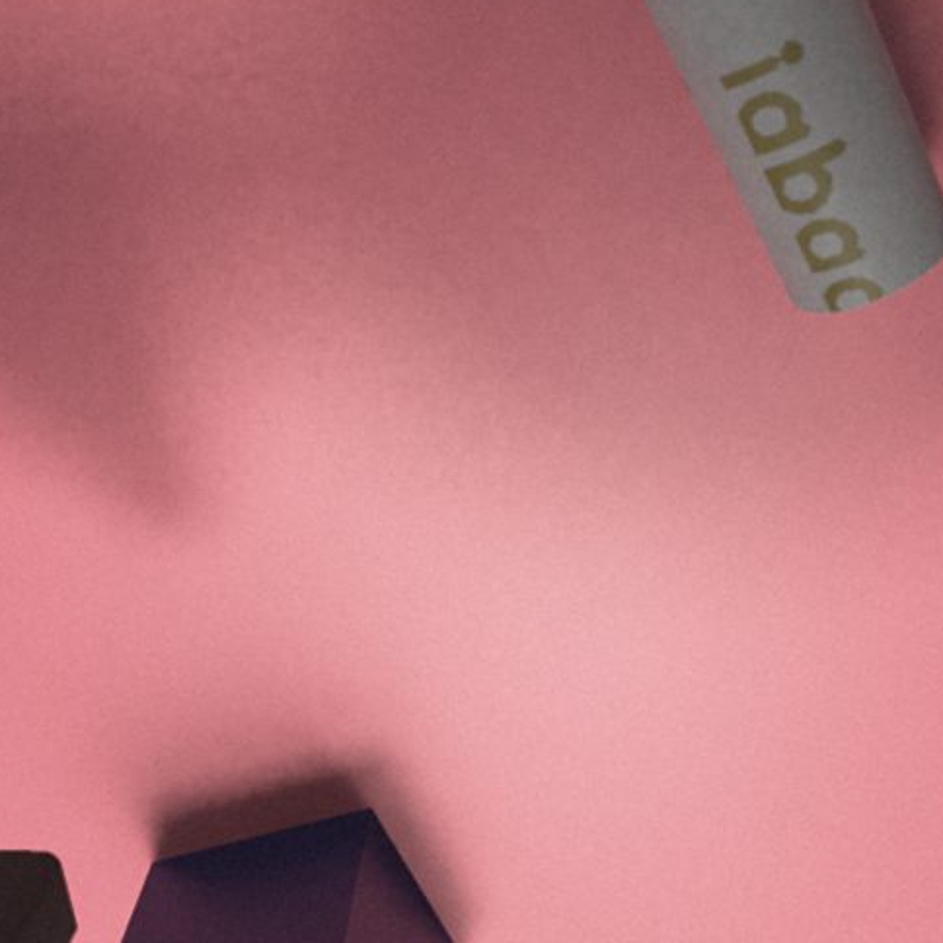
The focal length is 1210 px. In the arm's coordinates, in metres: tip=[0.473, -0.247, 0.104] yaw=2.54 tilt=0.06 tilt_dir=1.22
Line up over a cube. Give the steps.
Cube: pixel (285, 938)
Going straight down, the gripper lands at: (580, 612)
Gap right in the image ≈ -0.031 m
Gap up in the image ≈ -0.032 m
Image right, in the arm's axes = (cos(yaw), sin(yaw)) = (cos(2.54), sin(2.54)) = (-0.824, 0.566)
Image up, in the arm's axes = (-sin(yaw), cos(yaw)) = (-0.566, -0.824)
Move = gap right · image right + gap up · image up = -0.031 · (-0.824, 0.566) + (-0.032) · (-0.566, -0.824) = (0.044, 0.009) m
Target = tip + move = (0.473, -0.247) + (0.044, 0.009) = (0.517, -0.238) m
Distance to move = √(0.044² + 0.009²) = 0.045 m
Lined up already (within 0.02 m)? 0.045 ≥ 0.02, so no
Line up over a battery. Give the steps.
Battery: pixel (809, 129)
Going straight down, the gripper lands at: (580, 612)
Gap right in the image ≈ 0.015 m
Gap up in the image ≈ 0.054 m
Image right, in the arm's axes = (cos(yaw), sin(yaw)) = (cos(2.54), sin(2.54)) = (-0.824, 0.566)
Image up, in the arm's axes = (-sin(yaw), cos(yaw)) = (-0.566, -0.824)
Move = gap right · image right + gap up · image up = 0.015 · (-0.824, 0.566) + 0.054 · (-0.566, -0.824) = (-0.043, -0.036) m
Target = tip + move = (0.473, -0.247) + (-0.043, -0.036) = (0.430, -0.283) m
Distance to move = √((-0.043)² + (-0.036)²) = 0.056 m
Lined up already (within 0.02 m)? 0.056 ≥ 0.02, so no
